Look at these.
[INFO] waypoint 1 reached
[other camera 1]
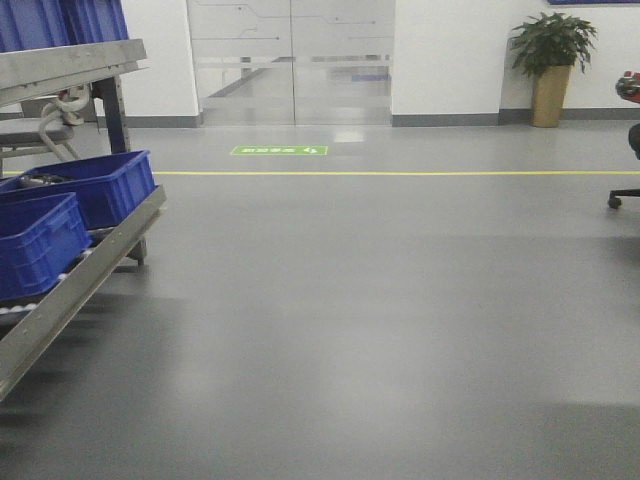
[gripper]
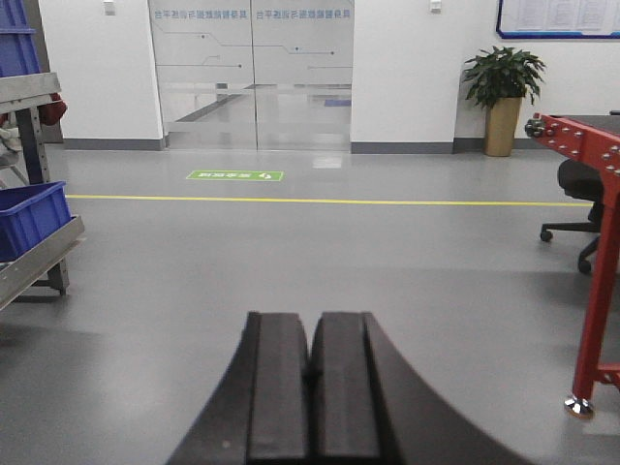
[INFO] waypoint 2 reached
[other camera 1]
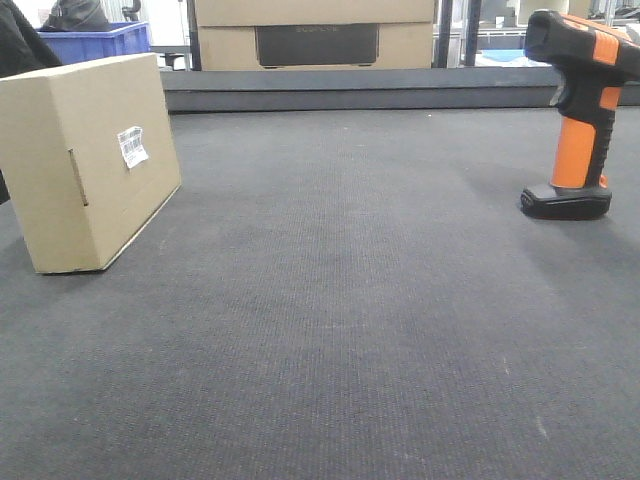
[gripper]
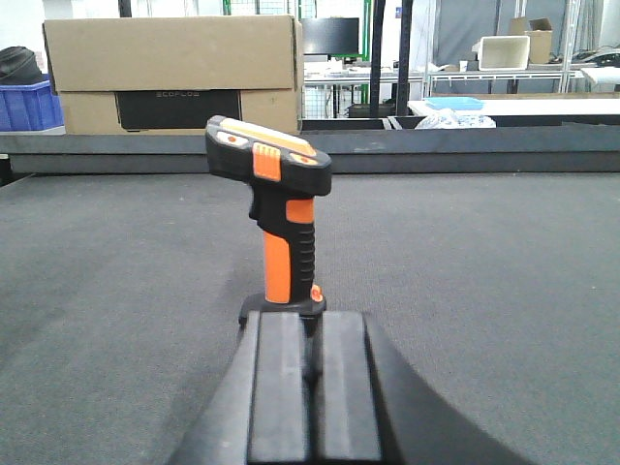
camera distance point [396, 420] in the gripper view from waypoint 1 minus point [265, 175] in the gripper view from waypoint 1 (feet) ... -12.1
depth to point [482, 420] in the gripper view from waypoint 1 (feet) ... 4.4
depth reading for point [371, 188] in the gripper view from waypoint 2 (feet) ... 2.8
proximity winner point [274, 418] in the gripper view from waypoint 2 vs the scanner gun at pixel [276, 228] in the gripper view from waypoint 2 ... point [274, 418] in the gripper view from waypoint 2
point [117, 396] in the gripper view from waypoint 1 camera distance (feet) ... 4.7
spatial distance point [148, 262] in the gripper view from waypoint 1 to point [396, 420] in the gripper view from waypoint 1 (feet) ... 7.8
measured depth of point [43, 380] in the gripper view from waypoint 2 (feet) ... 1.2
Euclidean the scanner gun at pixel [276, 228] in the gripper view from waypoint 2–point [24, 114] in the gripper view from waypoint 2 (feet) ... 5.4
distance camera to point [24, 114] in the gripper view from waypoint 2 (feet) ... 5.5
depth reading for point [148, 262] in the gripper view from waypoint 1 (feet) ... 7.6
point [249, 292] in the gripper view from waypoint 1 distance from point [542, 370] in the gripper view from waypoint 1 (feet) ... 3.7
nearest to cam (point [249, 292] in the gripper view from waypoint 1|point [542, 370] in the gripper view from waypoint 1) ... point [542, 370] in the gripper view from waypoint 1
